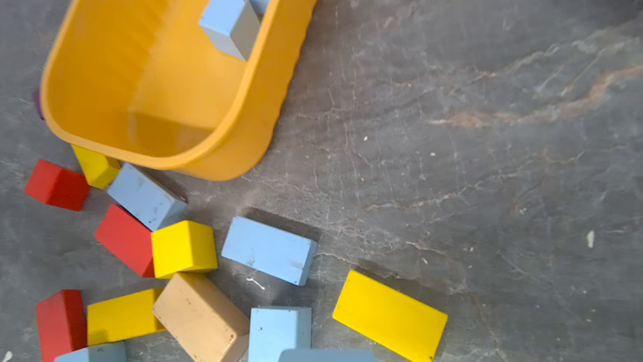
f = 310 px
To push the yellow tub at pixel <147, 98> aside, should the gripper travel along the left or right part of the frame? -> left
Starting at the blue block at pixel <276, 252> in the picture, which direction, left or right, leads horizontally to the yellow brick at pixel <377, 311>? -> right
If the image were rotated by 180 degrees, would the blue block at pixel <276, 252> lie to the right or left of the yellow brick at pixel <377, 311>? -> right
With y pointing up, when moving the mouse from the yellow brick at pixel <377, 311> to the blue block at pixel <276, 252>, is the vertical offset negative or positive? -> positive
